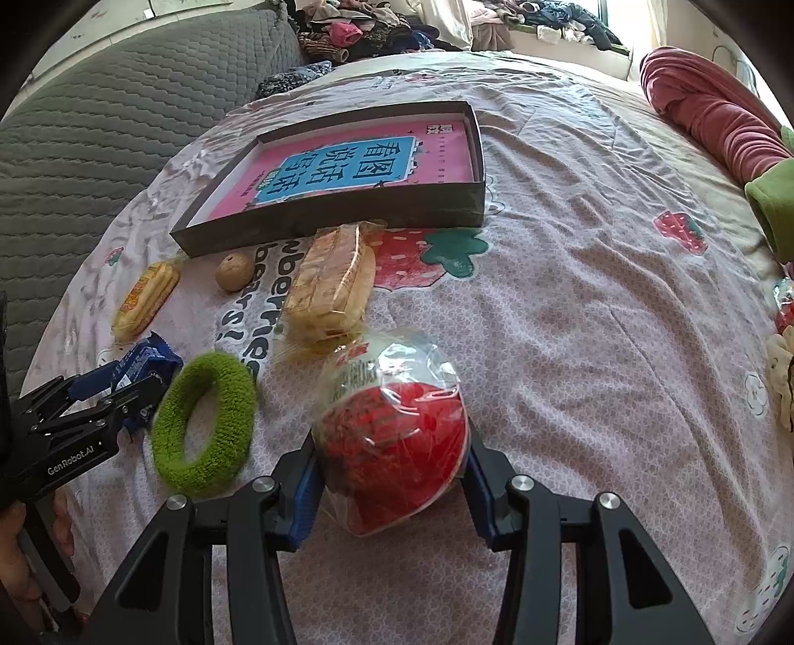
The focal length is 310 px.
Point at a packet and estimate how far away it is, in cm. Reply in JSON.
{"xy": [390, 430], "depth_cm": 8.0}
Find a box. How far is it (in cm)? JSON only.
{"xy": [406, 164], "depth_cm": 25.6}
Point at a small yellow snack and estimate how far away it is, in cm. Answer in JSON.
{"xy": [158, 281], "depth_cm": 21.5}
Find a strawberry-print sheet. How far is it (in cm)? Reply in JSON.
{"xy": [602, 323], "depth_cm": 13.8}
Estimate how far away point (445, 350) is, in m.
0.146
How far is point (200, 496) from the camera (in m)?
0.114
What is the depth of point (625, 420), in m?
0.109
